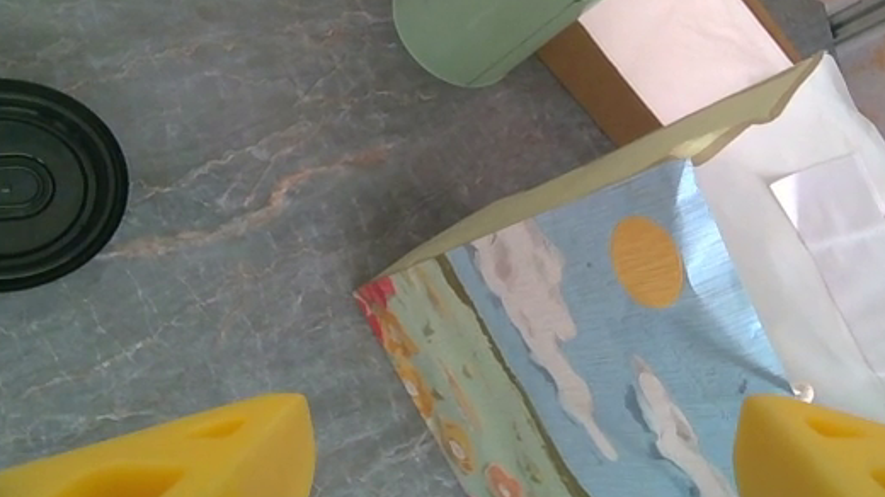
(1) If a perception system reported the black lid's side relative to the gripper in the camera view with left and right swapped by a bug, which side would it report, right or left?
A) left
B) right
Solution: B
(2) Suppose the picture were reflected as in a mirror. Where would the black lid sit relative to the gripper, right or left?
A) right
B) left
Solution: A
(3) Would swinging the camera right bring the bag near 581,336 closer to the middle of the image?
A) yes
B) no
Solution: A
